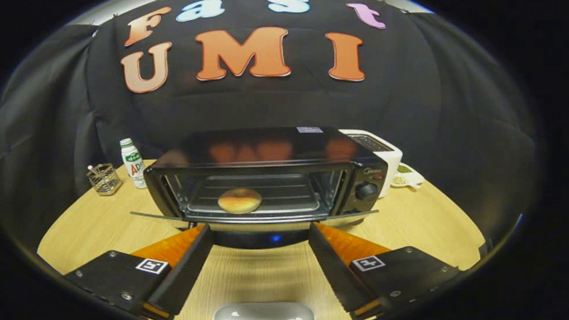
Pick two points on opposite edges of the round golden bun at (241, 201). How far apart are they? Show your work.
True size ≈ 7.4 cm
Opposite edges: (218, 201), (261, 201)
Apparent size = 261 − 218 = 43 px
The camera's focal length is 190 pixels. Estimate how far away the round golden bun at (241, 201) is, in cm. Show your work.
Depth = focal length × true size / apparent size = 190 × 7.4 / 43 = 32.7 cm
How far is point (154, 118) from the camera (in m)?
0.865
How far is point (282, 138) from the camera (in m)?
0.369
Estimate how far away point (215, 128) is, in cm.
87.4
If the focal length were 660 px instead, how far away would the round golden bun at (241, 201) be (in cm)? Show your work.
Depth = focal length × true size / apparent size = 660 × 7.4 / 43 = 113.6 cm
